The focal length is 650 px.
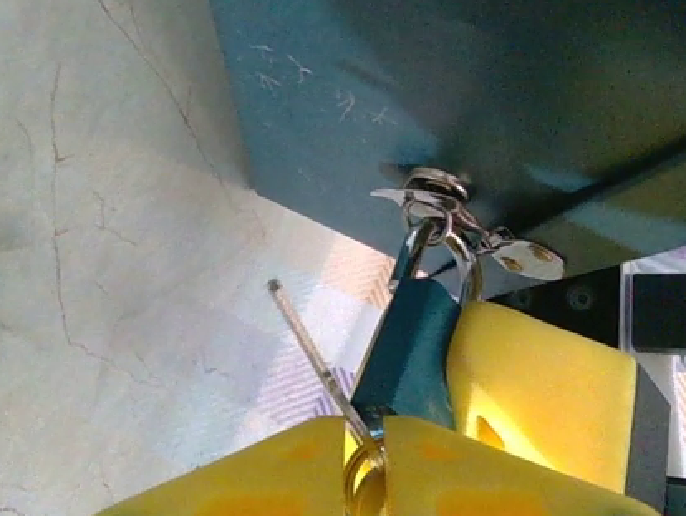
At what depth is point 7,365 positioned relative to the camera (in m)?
0.12

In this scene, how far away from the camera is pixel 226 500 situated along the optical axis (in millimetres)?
72

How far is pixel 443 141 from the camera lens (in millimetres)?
109

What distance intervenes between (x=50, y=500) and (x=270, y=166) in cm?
9.5

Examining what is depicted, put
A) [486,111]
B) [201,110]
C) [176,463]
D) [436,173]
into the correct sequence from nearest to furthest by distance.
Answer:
[486,111], [436,173], [201,110], [176,463]

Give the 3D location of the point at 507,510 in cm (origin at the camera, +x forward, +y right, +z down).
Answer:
(6.8, 1.7, 2.6)

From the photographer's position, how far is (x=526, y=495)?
0.07 m

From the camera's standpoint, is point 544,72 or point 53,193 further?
point 53,193

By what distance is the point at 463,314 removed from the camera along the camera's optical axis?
0.358ft

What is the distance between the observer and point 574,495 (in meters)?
0.07

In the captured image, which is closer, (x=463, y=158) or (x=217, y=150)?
(x=463, y=158)

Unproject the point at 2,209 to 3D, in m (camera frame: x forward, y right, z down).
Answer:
(0.095, -0.050, -0.007)

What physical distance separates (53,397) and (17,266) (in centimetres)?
4.2

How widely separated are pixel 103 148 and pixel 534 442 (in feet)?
0.28

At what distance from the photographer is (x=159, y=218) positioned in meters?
0.15

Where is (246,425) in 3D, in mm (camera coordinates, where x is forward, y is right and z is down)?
(354, -51, 88)

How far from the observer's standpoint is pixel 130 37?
0.345 feet

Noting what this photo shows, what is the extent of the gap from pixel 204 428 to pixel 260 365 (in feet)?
0.20

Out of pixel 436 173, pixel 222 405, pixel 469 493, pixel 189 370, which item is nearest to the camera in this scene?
pixel 469 493

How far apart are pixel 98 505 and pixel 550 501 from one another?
0.513 ft

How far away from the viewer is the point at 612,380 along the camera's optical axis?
0.357 feet

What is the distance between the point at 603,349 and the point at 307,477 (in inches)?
2.42
